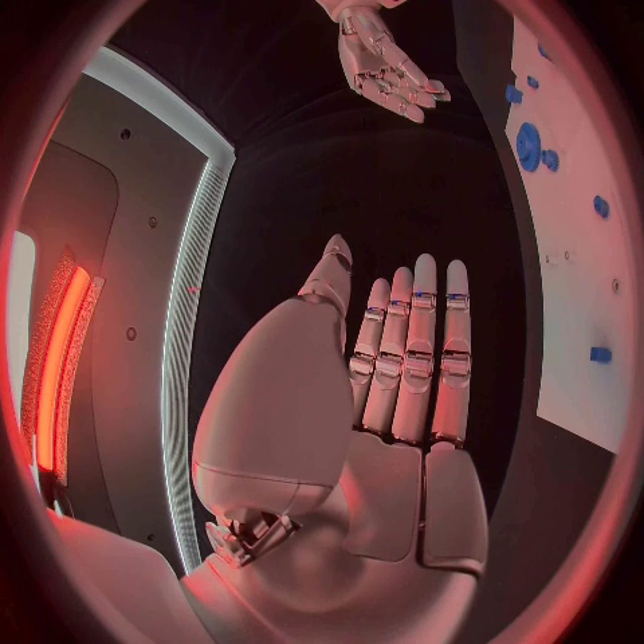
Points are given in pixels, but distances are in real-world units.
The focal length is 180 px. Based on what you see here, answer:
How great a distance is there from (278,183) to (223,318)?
26.39 inches

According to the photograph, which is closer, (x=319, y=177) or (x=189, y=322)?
(x=319, y=177)

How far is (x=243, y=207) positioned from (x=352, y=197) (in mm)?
720

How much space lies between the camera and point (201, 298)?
1.04 m

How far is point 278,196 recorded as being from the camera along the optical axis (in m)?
0.87

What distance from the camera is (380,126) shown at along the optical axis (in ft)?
2.21

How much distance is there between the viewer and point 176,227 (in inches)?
35.59

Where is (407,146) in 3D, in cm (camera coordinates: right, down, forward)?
(35.7, -61.0, 60.4)

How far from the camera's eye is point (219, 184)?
112.0 centimetres

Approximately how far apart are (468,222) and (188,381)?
1598 millimetres

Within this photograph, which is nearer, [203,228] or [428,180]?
[428,180]

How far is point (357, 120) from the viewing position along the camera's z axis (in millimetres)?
737

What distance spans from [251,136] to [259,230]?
951mm

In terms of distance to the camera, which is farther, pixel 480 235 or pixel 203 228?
pixel 203 228

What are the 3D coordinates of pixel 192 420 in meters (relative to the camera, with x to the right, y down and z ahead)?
(-0.846, 0.501, 0.931)

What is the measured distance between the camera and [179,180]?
0.87 metres

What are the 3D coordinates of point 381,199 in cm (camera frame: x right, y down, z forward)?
(21.8, -38.0, 62.3)

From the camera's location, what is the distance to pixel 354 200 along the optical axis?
67.1 cm

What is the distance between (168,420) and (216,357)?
54.6cm

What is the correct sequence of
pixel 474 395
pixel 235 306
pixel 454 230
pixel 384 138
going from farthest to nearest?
pixel 235 306 > pixel 384 138 > pixel 454 230 > pixel 474 395

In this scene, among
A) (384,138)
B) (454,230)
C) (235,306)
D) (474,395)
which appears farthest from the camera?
(235,306)

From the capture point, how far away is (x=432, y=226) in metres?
0.53

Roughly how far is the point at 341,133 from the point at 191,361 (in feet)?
4.63
